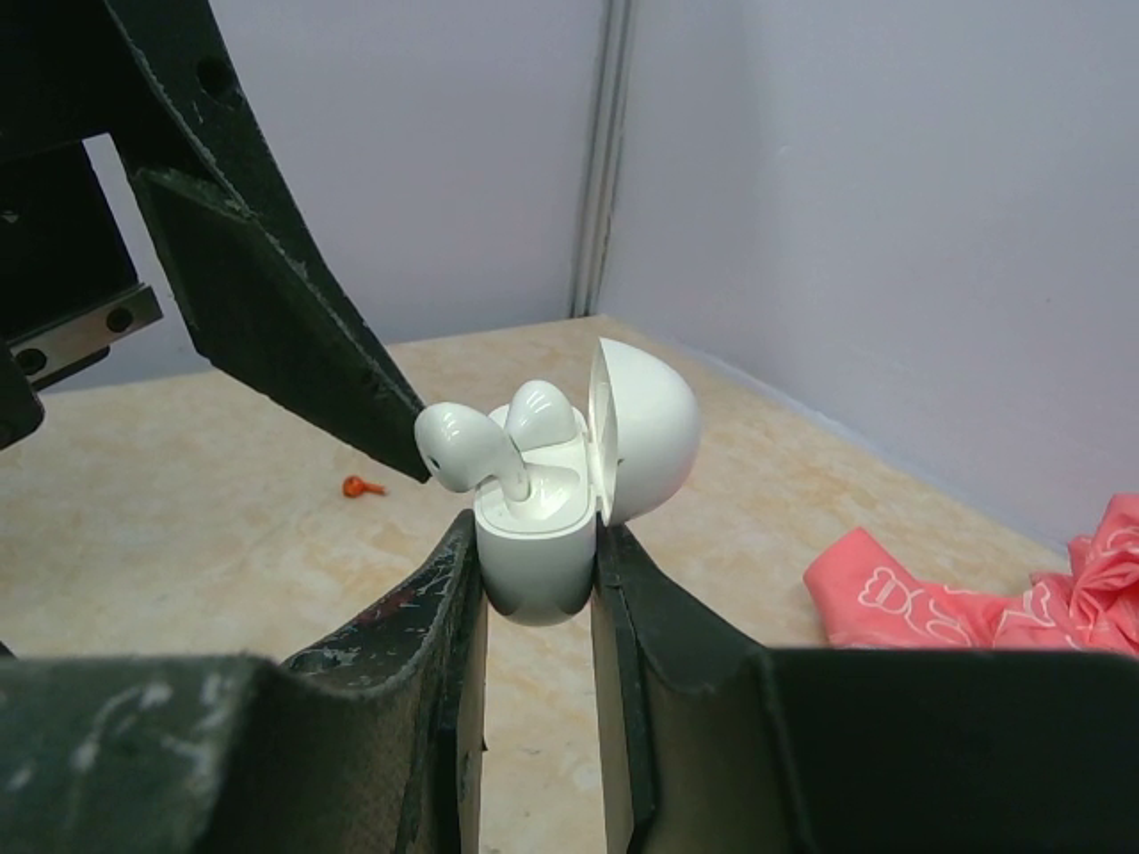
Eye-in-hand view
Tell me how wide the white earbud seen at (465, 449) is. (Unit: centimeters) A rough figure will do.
2cm

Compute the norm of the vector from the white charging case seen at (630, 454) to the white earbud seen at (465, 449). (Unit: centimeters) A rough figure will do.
3cm

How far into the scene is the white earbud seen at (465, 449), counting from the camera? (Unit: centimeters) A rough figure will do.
11cm

